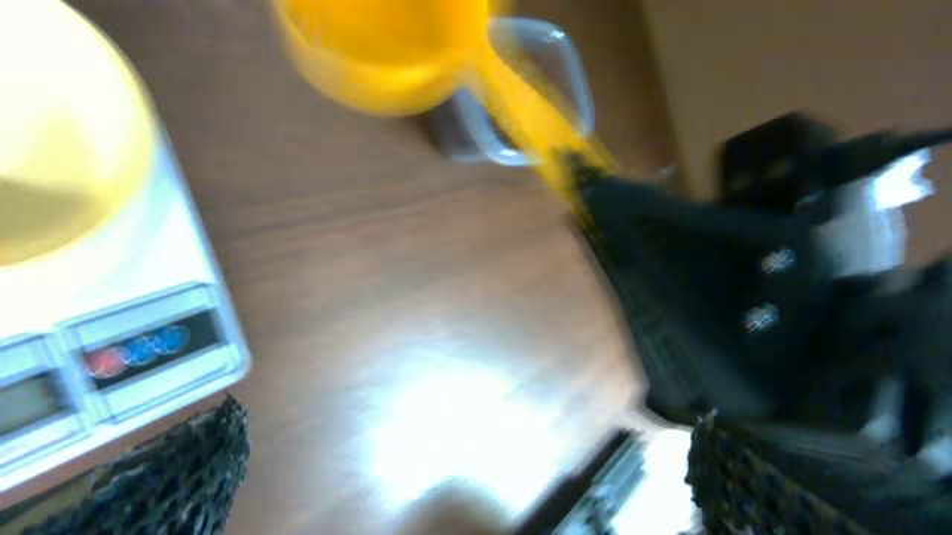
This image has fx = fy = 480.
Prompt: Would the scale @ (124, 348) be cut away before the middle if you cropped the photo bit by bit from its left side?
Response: yes

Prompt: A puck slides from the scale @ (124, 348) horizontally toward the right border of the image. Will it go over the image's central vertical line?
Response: yes

